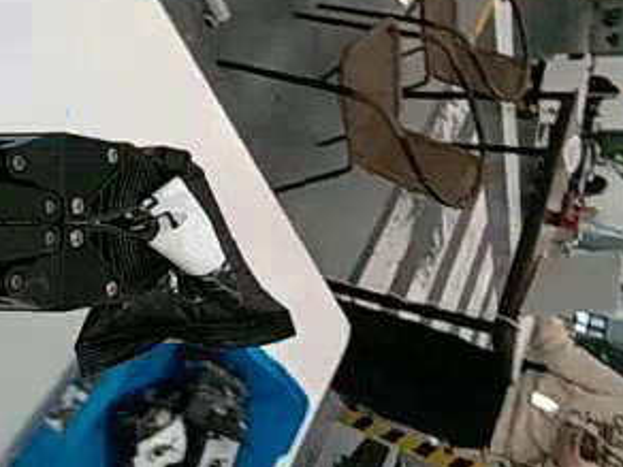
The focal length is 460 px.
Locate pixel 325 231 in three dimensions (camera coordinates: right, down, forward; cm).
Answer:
(6.8, -1.1, 223.3)

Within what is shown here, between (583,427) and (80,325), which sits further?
(583,427)

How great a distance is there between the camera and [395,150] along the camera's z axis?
5.327ft

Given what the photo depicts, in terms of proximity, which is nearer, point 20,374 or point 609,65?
point 20,374

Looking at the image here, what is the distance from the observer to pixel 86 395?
0.403 meters

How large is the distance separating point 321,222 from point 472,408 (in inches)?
40.03

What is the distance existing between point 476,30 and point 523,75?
2.079 metres

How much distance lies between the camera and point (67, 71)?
372mm

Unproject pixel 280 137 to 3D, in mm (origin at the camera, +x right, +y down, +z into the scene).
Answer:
(-123, -386, 1845)

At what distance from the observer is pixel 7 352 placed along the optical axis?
36.9 centimetres

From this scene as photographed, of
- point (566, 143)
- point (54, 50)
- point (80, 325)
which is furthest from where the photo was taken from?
point (566, 143)

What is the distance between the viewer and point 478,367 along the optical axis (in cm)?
171.3

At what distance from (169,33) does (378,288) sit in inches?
99.99

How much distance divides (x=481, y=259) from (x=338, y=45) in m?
3.605

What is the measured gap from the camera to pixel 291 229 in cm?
67.0

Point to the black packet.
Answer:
(214,314)

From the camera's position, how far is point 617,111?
8102 mm

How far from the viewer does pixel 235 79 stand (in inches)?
62.64
